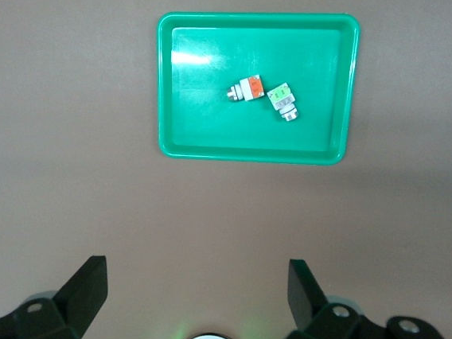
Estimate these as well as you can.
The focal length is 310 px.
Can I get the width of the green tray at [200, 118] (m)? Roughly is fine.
About 0.34 meters across.
